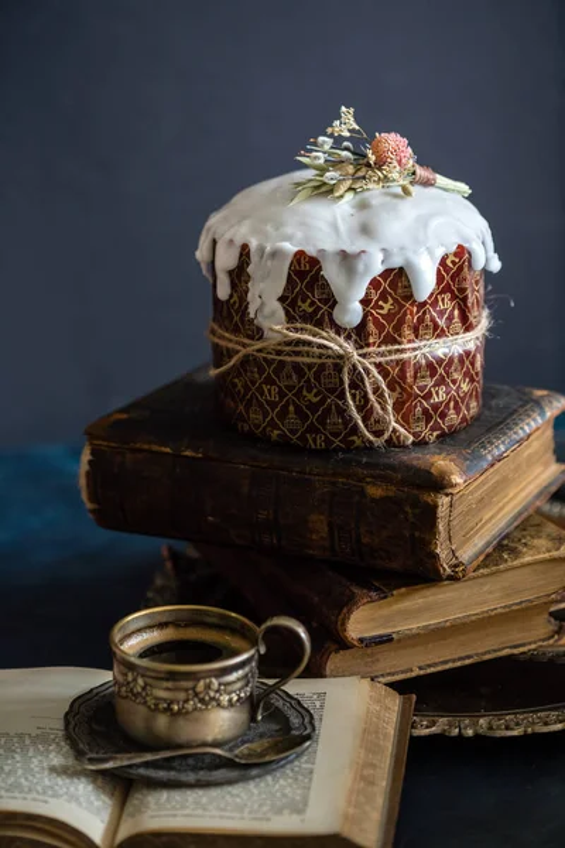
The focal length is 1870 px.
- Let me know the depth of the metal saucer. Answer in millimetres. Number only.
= 823
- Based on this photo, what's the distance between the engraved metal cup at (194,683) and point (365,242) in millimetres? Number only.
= 245
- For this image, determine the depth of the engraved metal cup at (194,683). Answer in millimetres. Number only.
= 825
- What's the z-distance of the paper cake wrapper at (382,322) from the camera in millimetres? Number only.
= 949
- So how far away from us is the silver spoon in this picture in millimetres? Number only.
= 831
